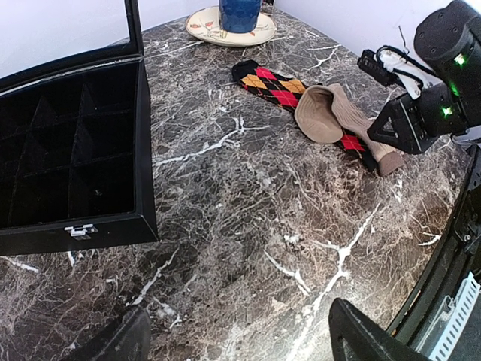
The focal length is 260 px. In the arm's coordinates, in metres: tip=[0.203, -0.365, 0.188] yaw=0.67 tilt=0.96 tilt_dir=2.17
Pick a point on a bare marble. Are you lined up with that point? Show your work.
Bare marble: pixel (278, 226)
Going straight down, the gripper lands at: (220, 319)
Gap right in the image ≈ 0.068 m
Gap up in the image ≈ 0.107 m
Image right, in the arm's axes = (cos(yaw), sin(yaw)) = (cos(0.67), sin(0.67)) = (0.784, 0.621)
Image up, in the arm's axes = (-sin(yaw), cos(yaw)) = (-0.621, 0.784)
Move = gap right · image right + gap up · image up = 0.068 · (0.784, 0.621) + 0.107 · (-0.621, 0.784) = (-0.013, 0.126) m
Target = tip + move = (0.203, -0.365) + (-0.013, 0.126) = (0.190, -0.239) m
Distance to move = √((-0.013)² + 0.126²) = 0.127 m
Lined up (within 0.02 m)? 0.127 ≥ 0.02, so no
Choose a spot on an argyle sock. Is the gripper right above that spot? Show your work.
Argyle sock: pixel (281, 90)
Going straight down, the gripper lands at: (220, 319)
Gap right in the image ≈ 0.095 m
Gap up in the image ≈ 0.338 m
Image right, in the arm's axes = (cos(yaw), sin(yaw)) = (cos(0.67), sin(0.67)) = (0.784, 0.621)
Image up, in the arm's axes = (-sin(yaw), cos(yaw)) = (-0.621, 0.784)
Move = gap right · image right + gap up · image up = 0.095 · (0.784, 0.621) + 0.338 · (-0.621, 0.784) = (-0.135, 0.324) m
Target = tip + move = (0.203, -0.365) + (-0.135, 0.324) = (0.068, -0.041) m
Distance to move = √((-0.135)² + 0.324²) = 0.351 m
Lined up (within 0.02 m)? 0.351 ≥ 0.02, so no
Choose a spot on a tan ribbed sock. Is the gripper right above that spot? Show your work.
Tan ribbed sock: pixel (351, 118)
Going straight down, the gripper lands at: (220, 319)
Gap right in the image ≈ 0.207 m
Gap up in the image ≈ 0.282 m
Image right, in the arm's axes = (cos(yaw), sin(yaw)) = (cos(0.67), sin(0.67)) = (0.784, 0.621)
Image up, in the arm's axes = (-sin(yaw), cos(yaw)) = (-0.621, 0.784)
Move = gap right · image right + gap up · image up = 0.207 · (0.784, 0.621) + 0.282 · (-0.621, 0.784) = (-0.013, 0.350) m
Target = tip + move = (0.203, -0.365) + (-0.013, 0.350) = (0.190, -0.015) m
Distance to move = √((-0.013)² + 0.350²) = 0.350 m
Lined up (within 0.02 m)? 0.350 ≥ 0.02, so no
